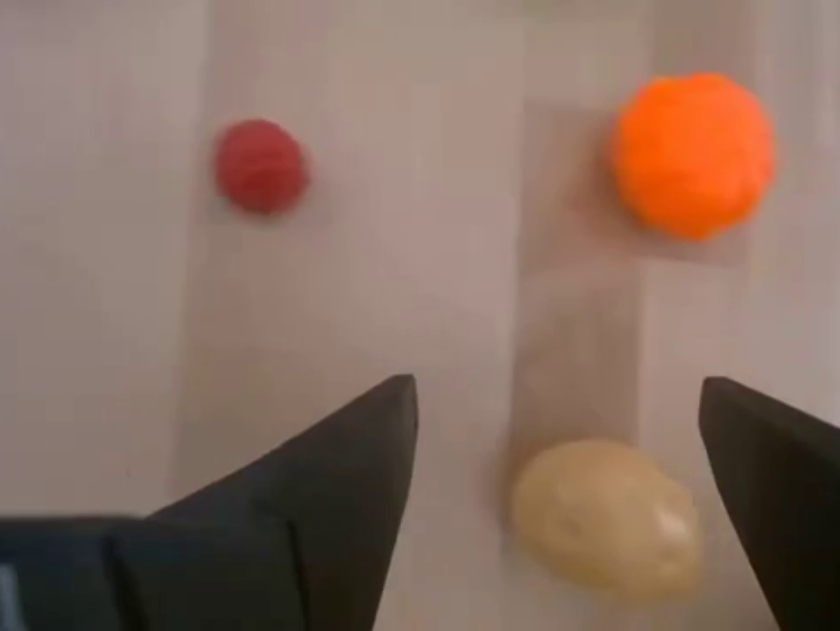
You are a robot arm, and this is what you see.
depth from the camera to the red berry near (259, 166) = 13.7 cm.
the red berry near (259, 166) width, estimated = 2.3 cm.
